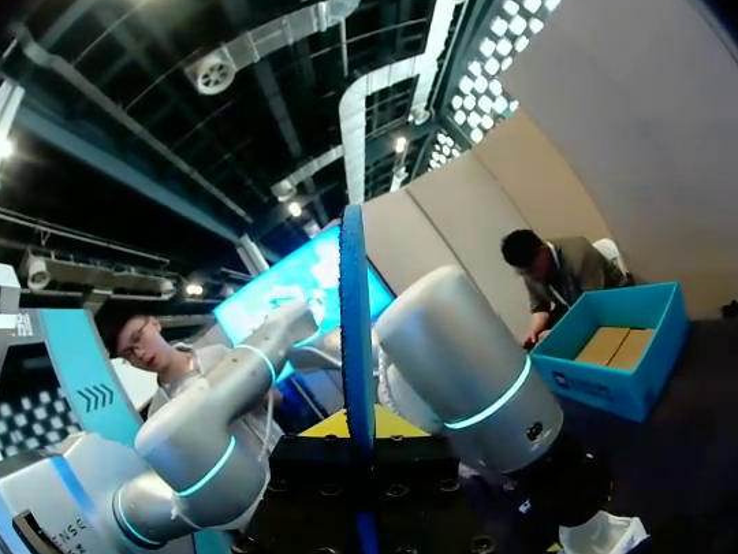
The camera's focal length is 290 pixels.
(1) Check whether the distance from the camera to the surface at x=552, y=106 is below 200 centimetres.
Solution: yep
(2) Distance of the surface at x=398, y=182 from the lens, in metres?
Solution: 8.149 metres
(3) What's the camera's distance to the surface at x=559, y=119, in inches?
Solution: 43.8 inches
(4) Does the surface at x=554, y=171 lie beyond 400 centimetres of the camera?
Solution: nope
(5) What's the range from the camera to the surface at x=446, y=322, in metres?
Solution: 0.208 metres
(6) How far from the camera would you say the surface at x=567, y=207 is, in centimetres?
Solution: 181.6 centimetres
